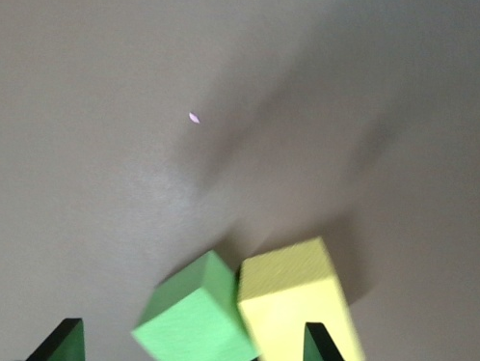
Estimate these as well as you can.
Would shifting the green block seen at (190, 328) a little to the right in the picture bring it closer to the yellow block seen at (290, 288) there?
Yes
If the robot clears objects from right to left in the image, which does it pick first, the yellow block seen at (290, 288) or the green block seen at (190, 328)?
The yellow block
